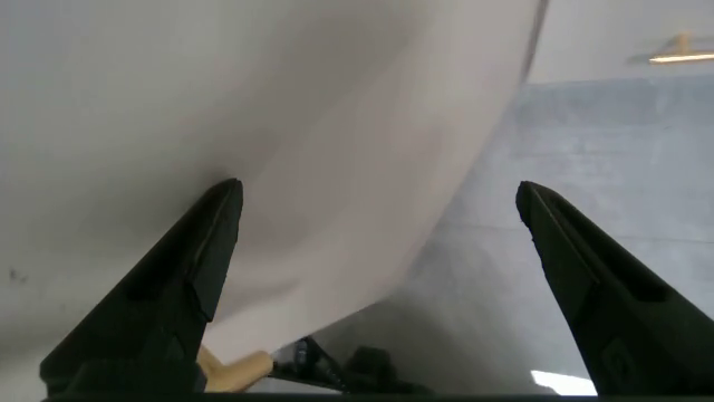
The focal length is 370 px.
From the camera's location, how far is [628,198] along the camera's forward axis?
0.611m

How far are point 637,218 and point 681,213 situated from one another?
5.9cm

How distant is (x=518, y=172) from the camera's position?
67.8 centimetres

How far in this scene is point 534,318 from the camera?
638 millimetres

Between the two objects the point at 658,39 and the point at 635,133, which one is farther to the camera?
the point at 635,133

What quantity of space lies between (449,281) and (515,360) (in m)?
0.176

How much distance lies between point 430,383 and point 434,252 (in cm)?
25.4

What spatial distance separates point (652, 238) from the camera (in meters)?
0.595

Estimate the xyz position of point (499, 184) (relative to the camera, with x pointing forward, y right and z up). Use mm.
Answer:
(688, 272, 31)

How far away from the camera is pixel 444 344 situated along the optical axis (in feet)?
2.264

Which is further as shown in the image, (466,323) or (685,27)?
(466,323)

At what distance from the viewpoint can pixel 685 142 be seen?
590 millimetres

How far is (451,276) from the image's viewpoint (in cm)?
69.4

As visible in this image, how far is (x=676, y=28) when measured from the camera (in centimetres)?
34.7

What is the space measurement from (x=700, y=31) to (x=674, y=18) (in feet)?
0.129

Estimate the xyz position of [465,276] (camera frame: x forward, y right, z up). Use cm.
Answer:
(68.5, 20.8, -14.2)

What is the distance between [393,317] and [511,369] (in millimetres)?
230

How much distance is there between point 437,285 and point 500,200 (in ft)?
0.658

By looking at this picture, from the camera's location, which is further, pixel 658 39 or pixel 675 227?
pixel 675 227

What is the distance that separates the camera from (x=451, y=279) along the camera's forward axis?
0.693 meters

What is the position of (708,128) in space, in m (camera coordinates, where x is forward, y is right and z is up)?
(0.579, 0.570, 0.117)
